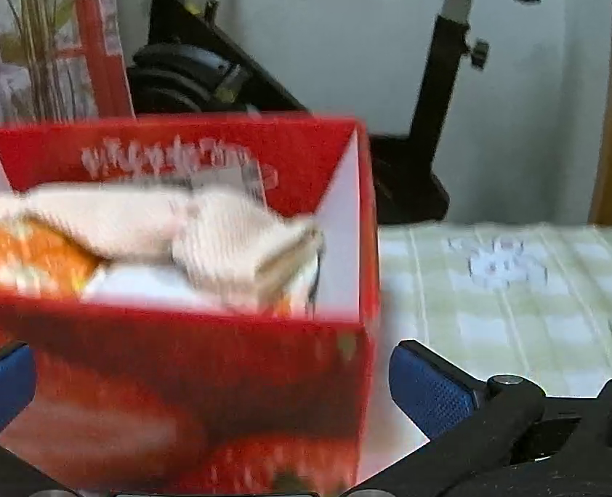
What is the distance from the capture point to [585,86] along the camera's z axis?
35.54 inches

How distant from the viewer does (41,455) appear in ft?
0.750

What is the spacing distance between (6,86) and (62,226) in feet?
2.045

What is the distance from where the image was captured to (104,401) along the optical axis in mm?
200

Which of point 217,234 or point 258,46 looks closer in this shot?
point 217,234

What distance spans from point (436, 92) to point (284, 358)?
87.5 centimetres

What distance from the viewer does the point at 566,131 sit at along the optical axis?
1.072m

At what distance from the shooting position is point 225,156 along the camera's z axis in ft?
1.263

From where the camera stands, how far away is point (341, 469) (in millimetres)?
207

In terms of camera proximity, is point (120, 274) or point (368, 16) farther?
point (368, 16)

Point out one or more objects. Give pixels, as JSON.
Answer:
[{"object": "cream knitted cloth", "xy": [166, 229]}]

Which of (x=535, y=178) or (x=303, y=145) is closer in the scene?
(x=303, y=145)

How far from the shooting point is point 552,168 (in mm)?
1226

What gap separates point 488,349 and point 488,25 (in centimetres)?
100.3

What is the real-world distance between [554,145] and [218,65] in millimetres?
804

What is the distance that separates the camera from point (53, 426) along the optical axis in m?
0.214

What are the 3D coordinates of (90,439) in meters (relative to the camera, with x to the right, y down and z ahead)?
(-0.092, 0.086, 0.215)

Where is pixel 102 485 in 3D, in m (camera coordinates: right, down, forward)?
(-0.094, 0.118, 0.233)
